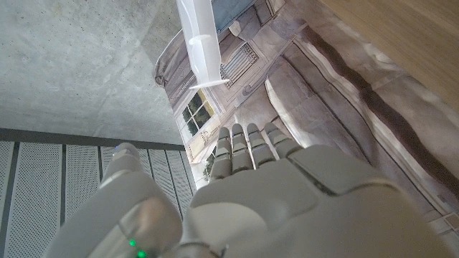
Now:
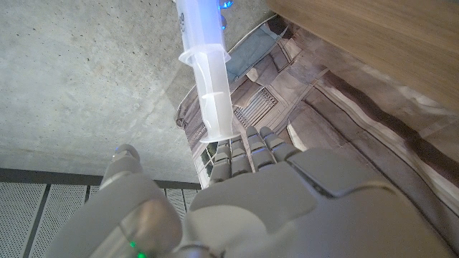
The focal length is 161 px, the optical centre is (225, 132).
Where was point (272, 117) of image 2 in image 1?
[252, 74]
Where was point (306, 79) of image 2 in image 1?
[286, 34]
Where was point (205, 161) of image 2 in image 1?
[186, 118]
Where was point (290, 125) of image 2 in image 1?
[267, 79]
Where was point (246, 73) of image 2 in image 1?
[228, 26]
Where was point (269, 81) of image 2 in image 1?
[251, 36]
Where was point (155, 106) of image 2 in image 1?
[131, 59]
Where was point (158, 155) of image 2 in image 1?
[138, 115]
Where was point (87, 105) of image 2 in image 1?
[48, 53]
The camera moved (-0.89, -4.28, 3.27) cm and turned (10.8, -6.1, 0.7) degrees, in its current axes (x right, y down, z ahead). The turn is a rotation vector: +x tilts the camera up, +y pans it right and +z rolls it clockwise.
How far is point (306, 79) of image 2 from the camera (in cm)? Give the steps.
Match in image 1: (286, 34)
Lens distortion: small, but non-square pixels can throw off triangulation
Depth by eye ≈ 59.3 cm
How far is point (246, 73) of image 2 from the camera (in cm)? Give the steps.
Match in image 1: (228, 26)
Lens distortion: small, but non-square pixels can throw off triangulation
Depth by eye ≈ 85.5 cm
